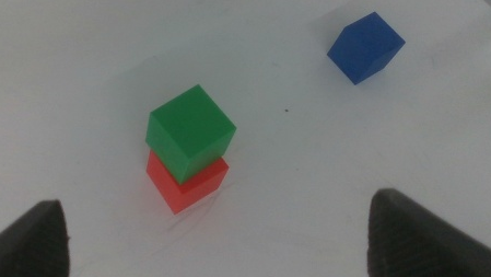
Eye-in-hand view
Operator: How far ahead, along the approach direction, is the green cube at x=191, y=128 from the gripper fingers?
Robot: Approx. 24.8 centimeters.
Operator: Sideways, where's the green cube at x=191, y=128 compared to the fingertips?
Robot: Left by 1.5 centimeters.
